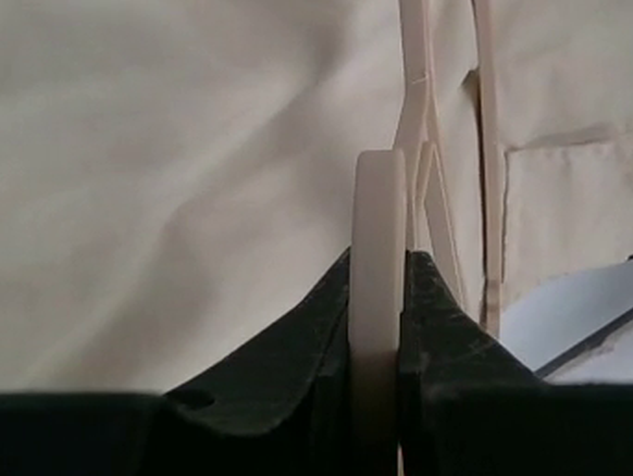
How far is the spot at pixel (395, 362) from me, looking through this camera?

approximately 10cm

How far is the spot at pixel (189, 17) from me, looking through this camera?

approximately 25cm

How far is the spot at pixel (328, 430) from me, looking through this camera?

approximately 8cm

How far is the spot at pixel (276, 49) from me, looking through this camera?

approximately 27cm

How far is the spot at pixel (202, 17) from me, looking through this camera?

approximately 25cm

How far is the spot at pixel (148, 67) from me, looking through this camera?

approximately 25cm

